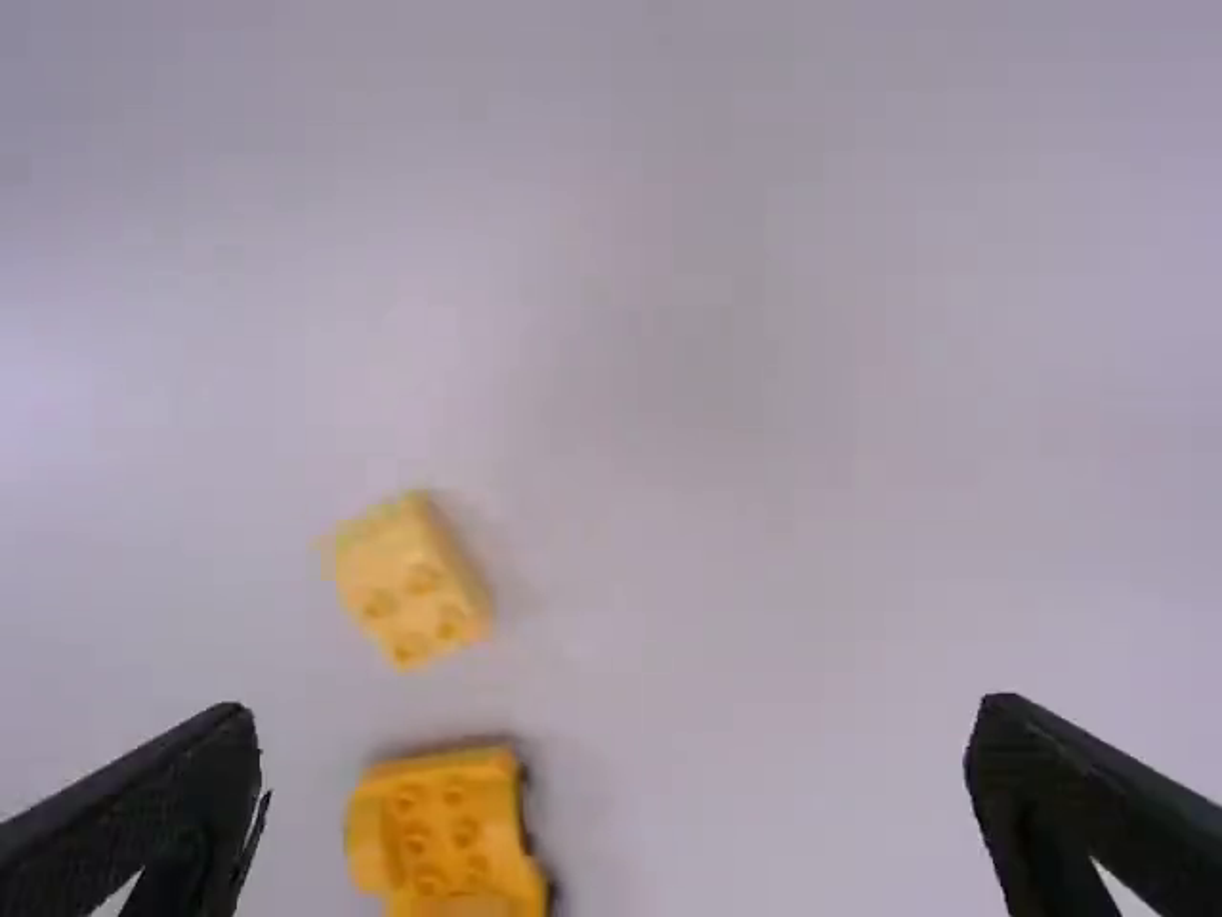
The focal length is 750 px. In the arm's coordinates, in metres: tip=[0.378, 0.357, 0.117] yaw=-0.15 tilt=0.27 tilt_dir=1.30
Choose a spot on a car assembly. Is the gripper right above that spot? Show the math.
Car assembly: at (451, 833)
Where the gripper would land: (603, 491)
Offset right in the picture ≈ -0.051 m
Offset up in the picture ≈ -0.108 m
Picture right, in the arm's axes = (cos(yaw), sin(yaw)) = (cos(-0.15), sin(-0.15)) = (0.989, -0.149)
Picture up, in the arm's axes = (-sin(yaw), cos(yaw)) = (0.149, 0.989)
Move = offset right × picture right + offset up × picture up = -0.051 × (0.989, -0.149) + (-0.108) × (0.149, 0.989) = (-0.067, -0.099) m
New position = tip + move = (0.378, 0.357) + (-0.067, -0.099) = (0.311, 0.258) m
Distance to move = √((-0.067)² + (-0.099)²) = 0.120 m
Lined up (within 0.02 m)? 0.120 ≥ 0.02, so no
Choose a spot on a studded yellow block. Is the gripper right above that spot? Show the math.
Studded yellow block: at (411, 579)
Where the gripper would land: (603, 491)
Offset right in the picture ≈ -0.059 m
Offset up in the picture ≈ -0.022 m
Picture right, in the arm's axes = (cos(yaw), sin(yaw)) = (cos(-0.15), sin(-0.15)) = (0.989, -0.149)
Picture up, in the arm's axes = (-sin(yaw), cos(yaw)) = (0.149, 0.989)
Move = offset right × picture right + offset up × picture up = -0.059 × (0.989, -0.149) + (-0.022) × (0.149, 0.989) = (-0.062, -0.013) m
New position = tip + move = (0.378, 0.357) + (-0.062, -0.013) = (0.316, 0.344) m
Distance to move = √((-0.062)² + (-0.013)²) = 0.063 m
Lined up (within 0.02 m)? 0.063 ≥ 0.02, so no
